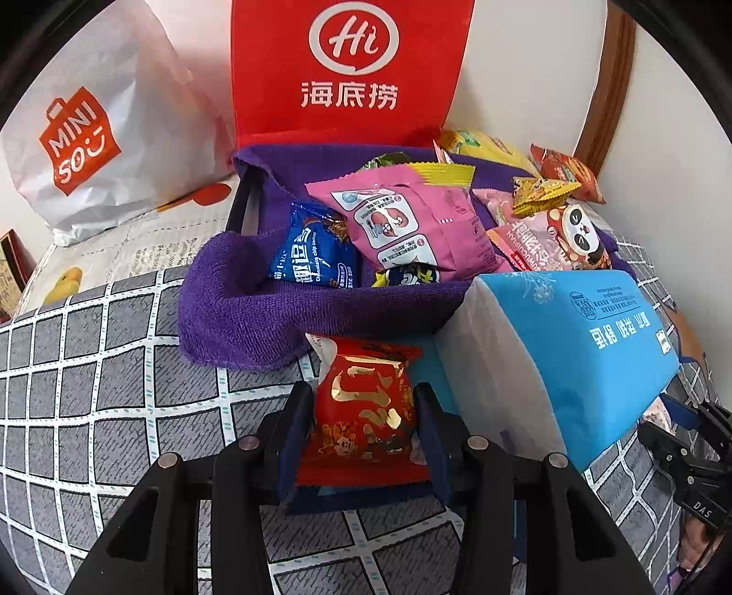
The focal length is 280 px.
**Quick one: depth of the spot at (234, 403)? A rough figure will do. Use a full sentence.**
In this image, the depth of the spot at (234, 403) is roughly 0.12 metres.

**Which object lies further away from the lens, the spot at (453, 235) or the spot at (293, 537)? Use a full sentence.**
In terms of distance to the camera, between the spot at (453, 235) and the spot at (293, 537) the larger belongs to the spot at (453, 235).

**Looking at this photo, what's the depth of the spot at (198, 151)? A rough figure will do. Use a full sentence.**
Seen from the camera, the spot at (198, 151) lies at a depth of 0.21 metres.

**Tell me how far into the scene the spot at (271, 470) sits, measured from the camera. A rough figure will do. Use a full sentence.**
The z-distance from the camera to the spot at (271, 470) is 0.07 metres.

**Depth reading at the spot at (380, 378)? A rough figure will do. Use a full sentence.**
The camera is separated from the spot at (380, 378) by 0.10 metres.

